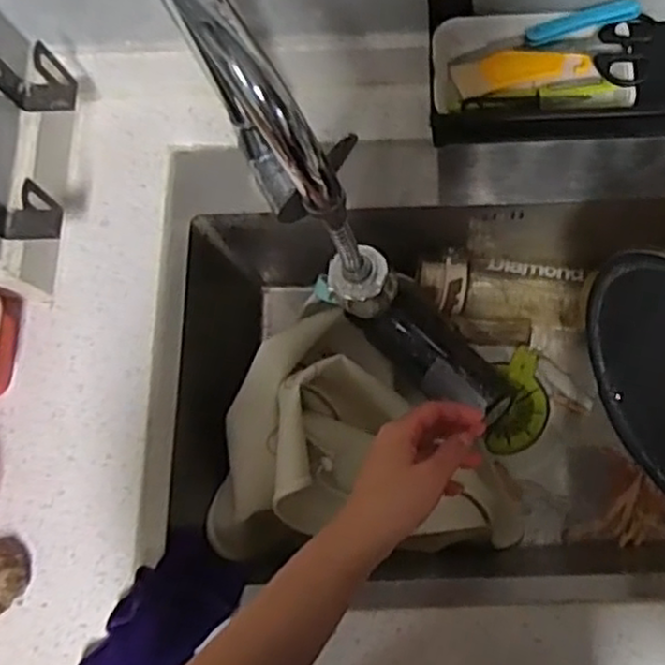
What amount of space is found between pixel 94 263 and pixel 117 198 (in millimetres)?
72

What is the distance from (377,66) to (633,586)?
534 millimetres

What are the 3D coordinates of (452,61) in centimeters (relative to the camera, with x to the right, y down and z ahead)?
(11.5, -25.0, 62.8)

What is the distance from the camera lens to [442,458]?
474mm

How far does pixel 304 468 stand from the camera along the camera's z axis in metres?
0.68

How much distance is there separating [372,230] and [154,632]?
1.408 ft

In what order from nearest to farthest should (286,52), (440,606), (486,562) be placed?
(440,606)
(286,52)
(486,562)

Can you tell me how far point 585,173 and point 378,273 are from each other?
28.4 cm

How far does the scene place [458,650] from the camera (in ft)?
1.92

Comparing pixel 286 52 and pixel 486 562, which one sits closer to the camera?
pixel 286 52

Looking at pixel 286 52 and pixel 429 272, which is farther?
pixel 429 272

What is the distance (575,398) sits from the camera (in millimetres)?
812

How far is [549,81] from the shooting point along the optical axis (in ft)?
2.02

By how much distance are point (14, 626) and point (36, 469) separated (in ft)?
0.42

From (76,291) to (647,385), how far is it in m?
0.54

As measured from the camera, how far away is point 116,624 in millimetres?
625

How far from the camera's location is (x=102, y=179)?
2.447 feet

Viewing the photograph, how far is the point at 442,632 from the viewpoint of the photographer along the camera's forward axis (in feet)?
1.95

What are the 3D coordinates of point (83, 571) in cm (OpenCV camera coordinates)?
(-20.3, 20.4, 66.0)

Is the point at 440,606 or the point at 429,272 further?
the point at 429,272

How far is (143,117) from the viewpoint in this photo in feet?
2.47

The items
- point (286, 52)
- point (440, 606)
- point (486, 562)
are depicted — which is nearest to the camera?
point (440, 606)

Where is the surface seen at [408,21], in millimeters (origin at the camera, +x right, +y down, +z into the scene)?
(76, -290, 640)
